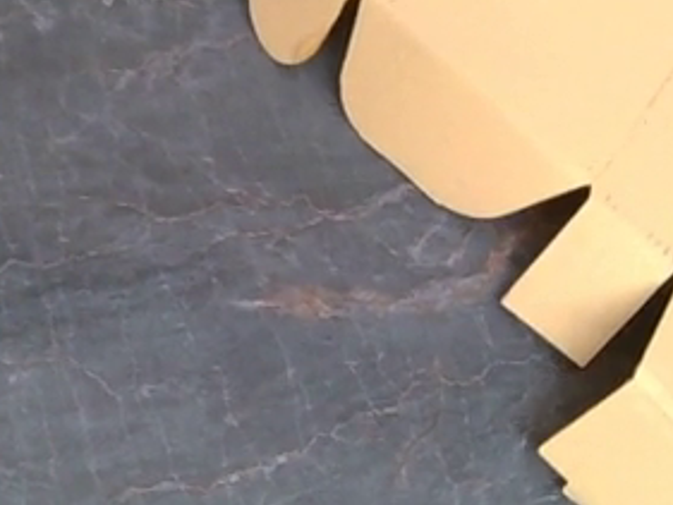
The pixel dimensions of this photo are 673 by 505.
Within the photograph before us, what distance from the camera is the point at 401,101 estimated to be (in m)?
0.33

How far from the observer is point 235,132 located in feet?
1.03

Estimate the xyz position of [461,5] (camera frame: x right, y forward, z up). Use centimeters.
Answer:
(4.2, 32.9, 8.4)

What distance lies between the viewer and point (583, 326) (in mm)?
330

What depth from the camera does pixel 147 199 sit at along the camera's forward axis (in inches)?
11.62

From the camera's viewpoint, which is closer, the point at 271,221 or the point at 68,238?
the point at 68,238

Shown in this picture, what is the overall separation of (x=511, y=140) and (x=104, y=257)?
14.0cm

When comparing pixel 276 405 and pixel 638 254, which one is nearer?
pixel 276 405

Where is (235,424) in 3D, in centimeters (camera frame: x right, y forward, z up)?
(-3.1, 28.4, -5.2)

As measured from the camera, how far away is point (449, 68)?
0.32 m

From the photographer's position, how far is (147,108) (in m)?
0.30

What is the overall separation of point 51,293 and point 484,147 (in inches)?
5.95

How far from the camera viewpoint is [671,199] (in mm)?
332

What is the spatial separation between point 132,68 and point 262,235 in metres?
0.07

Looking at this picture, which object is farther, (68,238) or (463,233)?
(463,233)

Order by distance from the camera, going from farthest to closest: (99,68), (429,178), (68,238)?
(429,178), (99,68), (68,238)

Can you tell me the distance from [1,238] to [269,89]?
0.349ft

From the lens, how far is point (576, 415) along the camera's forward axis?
0.33 metres

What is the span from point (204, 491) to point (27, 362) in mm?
64

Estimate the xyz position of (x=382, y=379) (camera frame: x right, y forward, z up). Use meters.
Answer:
(0.014, 0.307, -0.041)

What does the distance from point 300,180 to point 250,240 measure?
2.9 cm

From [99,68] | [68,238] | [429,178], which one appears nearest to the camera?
[68,238]

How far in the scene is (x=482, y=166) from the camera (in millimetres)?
328
